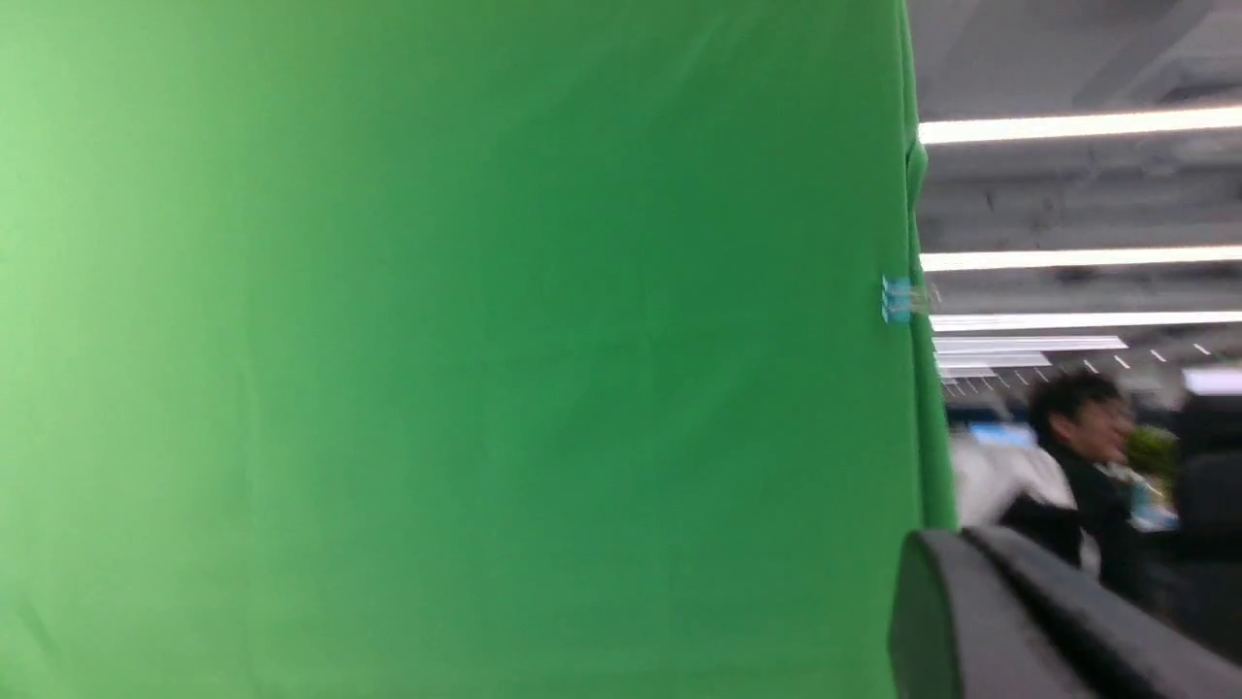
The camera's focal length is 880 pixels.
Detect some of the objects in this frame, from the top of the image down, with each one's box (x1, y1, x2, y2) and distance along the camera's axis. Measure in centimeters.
green cloth backdrop: [0, 0, 953, 699], 72.0 cm
ceiling light: [919, 107, 1242, 146], 367.6 cm
ceiling light: [931, 311, 1242, 333], 459.1 cm
ceiling light: [933, 335, 1128, 354], 458.1 cm

